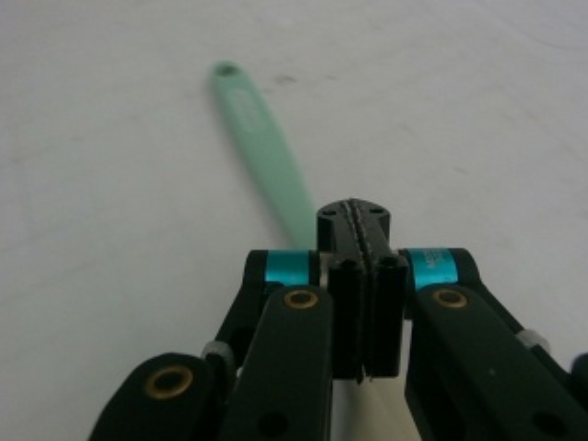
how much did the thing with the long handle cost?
I can't tell its price from a photo.
Work out how far the green utensil at (263, 157) is from point (313, 219). (Unit: centimeters) Reply in plain English.
3.3 cm
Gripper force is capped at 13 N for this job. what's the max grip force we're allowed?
The grip force is capped at 13 N.
What is the depth value of point (313, 219) in centimeters? Reply in plain English.
Its depth is about 13.7 cm.
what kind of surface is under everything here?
A plain whitish surface
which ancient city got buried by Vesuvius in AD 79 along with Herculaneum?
Pompeii
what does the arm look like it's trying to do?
Pick up the green-handled utensil
If I'm looking through this camera, how far away is the green utensil at (263, 157) in centimeters? Reply in plain English.
Roughly 15.1 cm from the viewpoint.
